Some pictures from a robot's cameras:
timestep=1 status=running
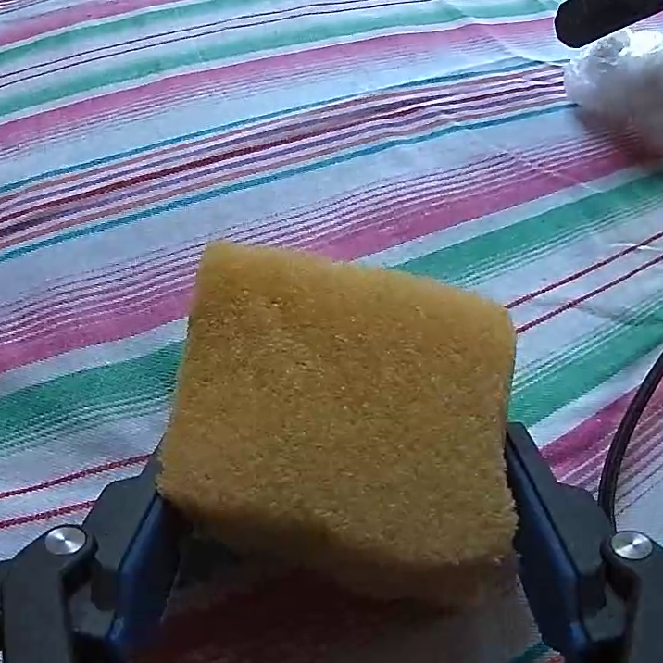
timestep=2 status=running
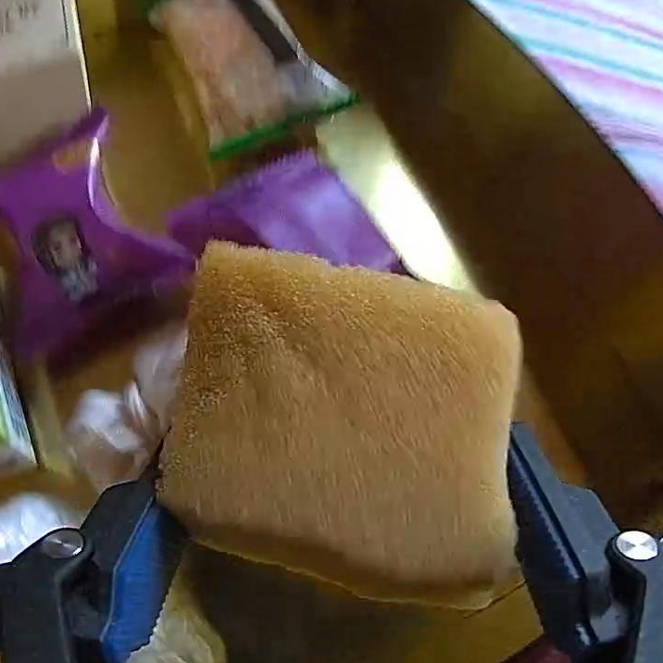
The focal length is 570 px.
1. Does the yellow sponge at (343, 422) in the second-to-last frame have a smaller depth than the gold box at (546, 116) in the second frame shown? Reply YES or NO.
YES
